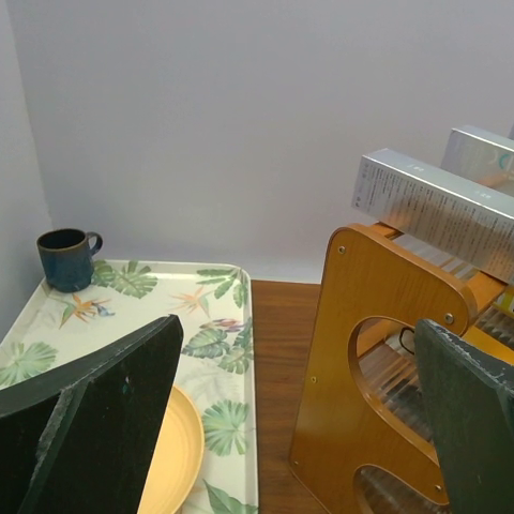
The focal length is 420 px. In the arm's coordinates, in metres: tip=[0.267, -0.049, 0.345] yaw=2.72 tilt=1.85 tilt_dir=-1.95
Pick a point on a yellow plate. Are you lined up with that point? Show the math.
Yellow plate: at (178, 455)
Where the gripper would land if lowered straight down: below the image
Error right in the image ≈ -0.094 m
Error up in the image ≈ 0.143 m
Image right, in the arm's axes = (cos(yaw), sin(yaw)) = (cos(2.72), sin(2.72)) = (-0.912, 0.409)
Image up, in the arm's axes = (-sin(yaw), cos(yaw)) = (-0.409, -0.912)
Move = error right × image right + error up × image up = -0.094 × (-0.912, 0.409) + 0.143 × (-0.409, -0.912) = (0.027, -0.169) m
Goal = tip + move = (0.267, -0.049) + (0.027, -0.169) = (0.294, -0.218) m
Distance to move = √(0.027² + (-0.169)²) = 0.171 m
Lined up (within 0.02 m)? 0.171 ≥ 0.02, so no
